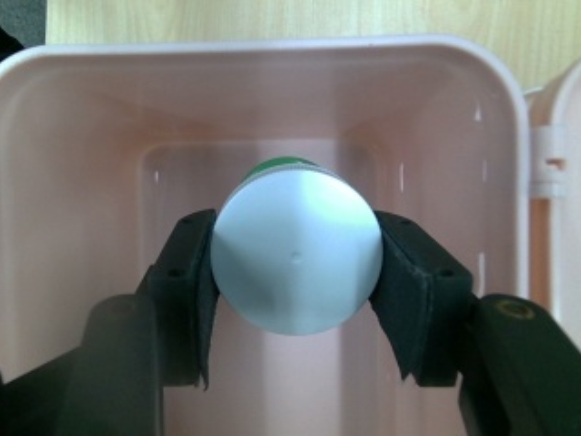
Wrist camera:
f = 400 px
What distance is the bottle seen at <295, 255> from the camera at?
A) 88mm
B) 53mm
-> A
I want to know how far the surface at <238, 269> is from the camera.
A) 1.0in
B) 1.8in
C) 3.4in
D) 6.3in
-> C
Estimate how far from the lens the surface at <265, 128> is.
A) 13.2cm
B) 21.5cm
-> B
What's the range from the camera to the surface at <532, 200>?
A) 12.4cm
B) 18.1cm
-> A
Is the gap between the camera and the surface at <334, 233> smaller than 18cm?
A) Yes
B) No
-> A
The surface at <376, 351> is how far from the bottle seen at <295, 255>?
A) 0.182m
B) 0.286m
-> A
